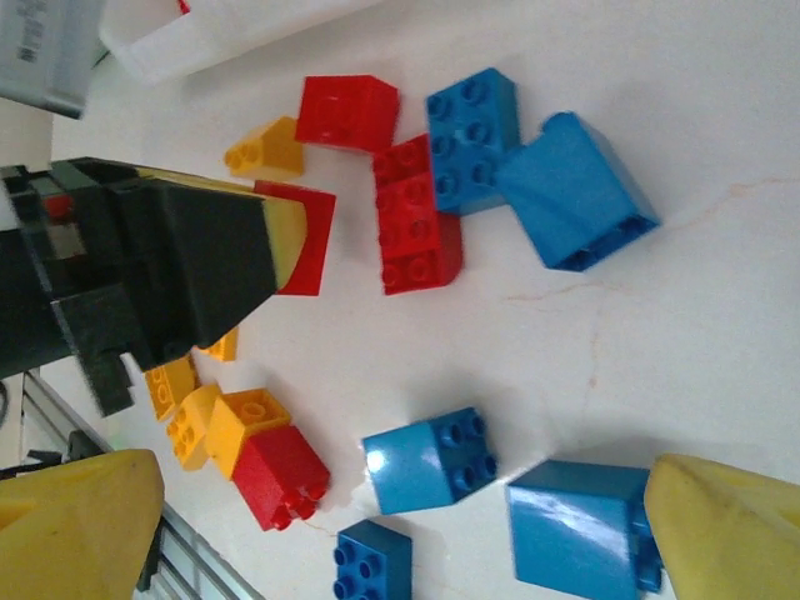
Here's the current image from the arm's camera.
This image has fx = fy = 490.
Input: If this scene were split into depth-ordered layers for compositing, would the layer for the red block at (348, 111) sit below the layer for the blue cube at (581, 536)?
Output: Yes
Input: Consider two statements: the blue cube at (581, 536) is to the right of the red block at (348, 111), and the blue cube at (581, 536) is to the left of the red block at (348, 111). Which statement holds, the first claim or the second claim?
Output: The first claim
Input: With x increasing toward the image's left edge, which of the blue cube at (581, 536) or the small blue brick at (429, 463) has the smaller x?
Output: The blue cube
